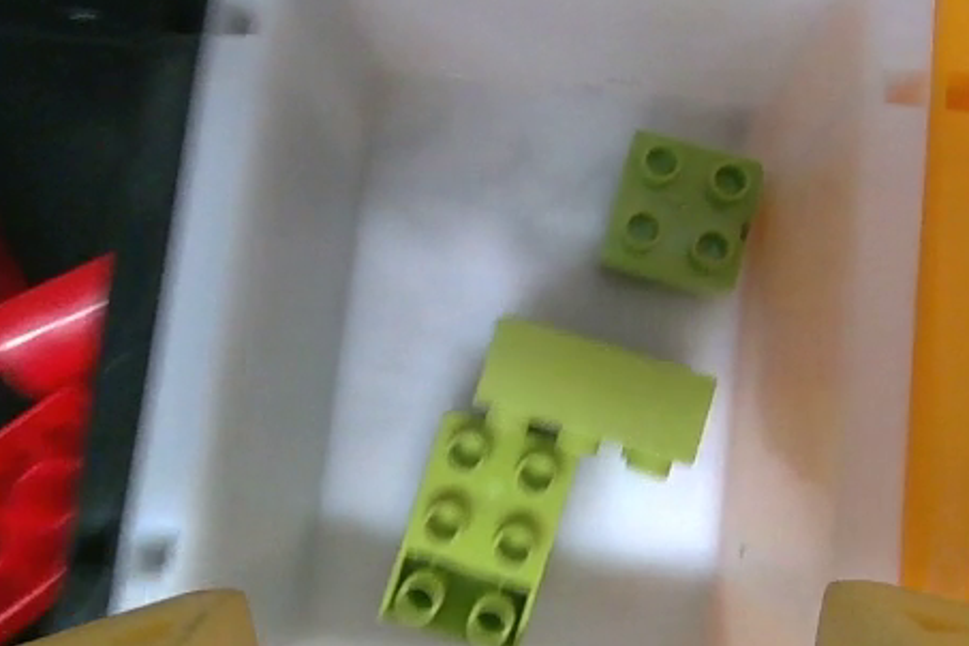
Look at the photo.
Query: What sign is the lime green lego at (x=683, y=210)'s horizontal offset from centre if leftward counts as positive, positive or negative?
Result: negative
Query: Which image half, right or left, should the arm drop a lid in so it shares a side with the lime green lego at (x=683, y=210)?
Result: right
